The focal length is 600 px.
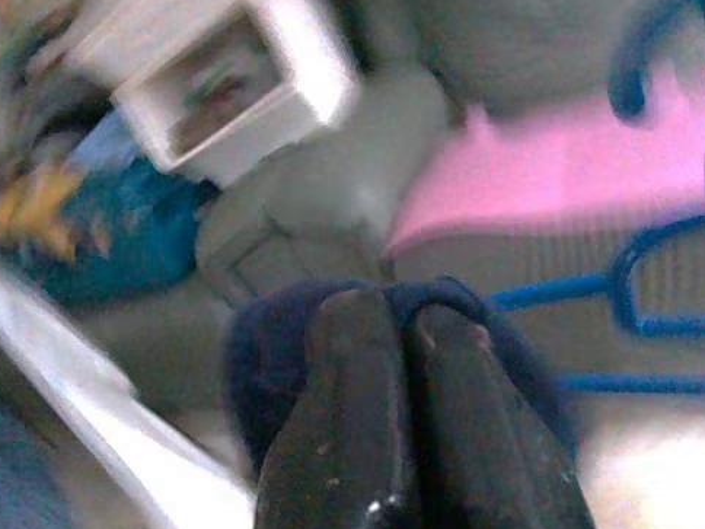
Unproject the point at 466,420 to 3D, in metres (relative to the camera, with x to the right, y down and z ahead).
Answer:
(0.013, 0.017, 0.064)

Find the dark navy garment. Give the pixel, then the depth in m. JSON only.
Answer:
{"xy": [267, 365], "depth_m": 0.108}

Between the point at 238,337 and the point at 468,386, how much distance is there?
0.182ft

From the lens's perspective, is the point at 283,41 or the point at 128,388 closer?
the point at 128,388

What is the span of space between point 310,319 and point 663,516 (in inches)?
37.23

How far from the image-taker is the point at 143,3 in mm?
986

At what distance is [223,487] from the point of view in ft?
2.65

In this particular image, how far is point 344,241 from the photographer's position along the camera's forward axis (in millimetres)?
932

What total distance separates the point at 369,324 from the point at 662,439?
1.02m

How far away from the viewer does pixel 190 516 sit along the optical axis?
0.77 m

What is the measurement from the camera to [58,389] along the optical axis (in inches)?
28.93

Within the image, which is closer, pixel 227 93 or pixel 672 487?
pixel 672 487

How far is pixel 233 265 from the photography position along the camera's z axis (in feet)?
3.46

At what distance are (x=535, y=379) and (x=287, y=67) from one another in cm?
110.5

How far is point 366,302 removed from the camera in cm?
8.6

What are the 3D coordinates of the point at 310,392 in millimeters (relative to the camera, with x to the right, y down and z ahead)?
(-5, 15, 70)

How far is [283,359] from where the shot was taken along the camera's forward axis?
10.7cm
